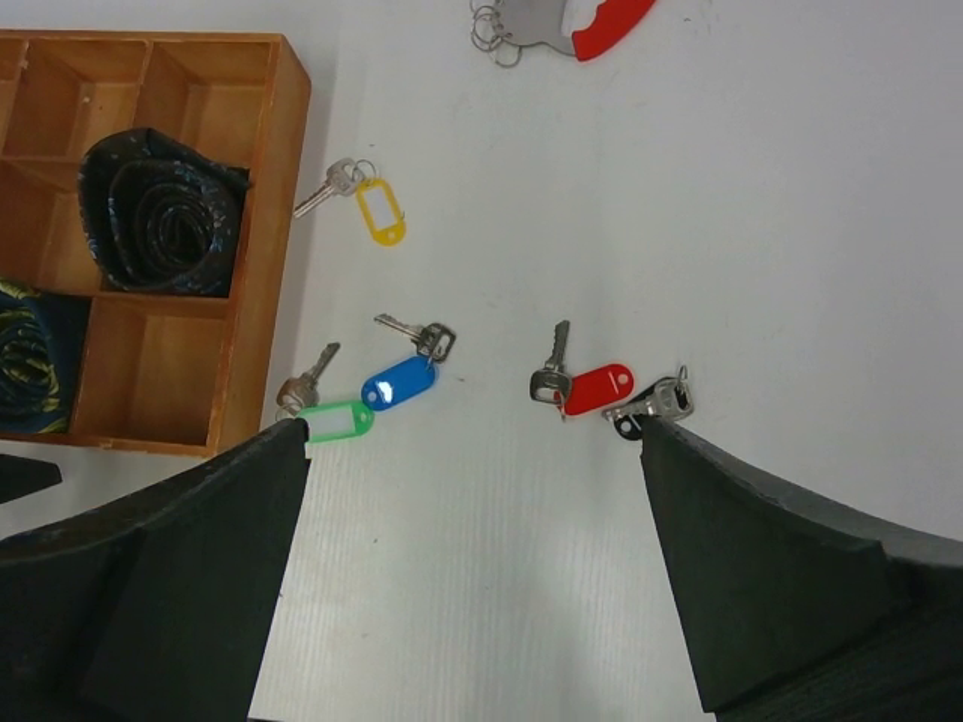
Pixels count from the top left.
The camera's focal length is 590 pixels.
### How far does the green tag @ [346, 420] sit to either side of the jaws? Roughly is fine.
3 inches to the left.

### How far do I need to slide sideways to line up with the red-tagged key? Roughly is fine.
3 inches to the right.

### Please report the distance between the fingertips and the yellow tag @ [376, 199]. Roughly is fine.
11 inches.

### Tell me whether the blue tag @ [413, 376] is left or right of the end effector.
Left.

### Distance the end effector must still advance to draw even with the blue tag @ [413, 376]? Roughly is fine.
5 inches.

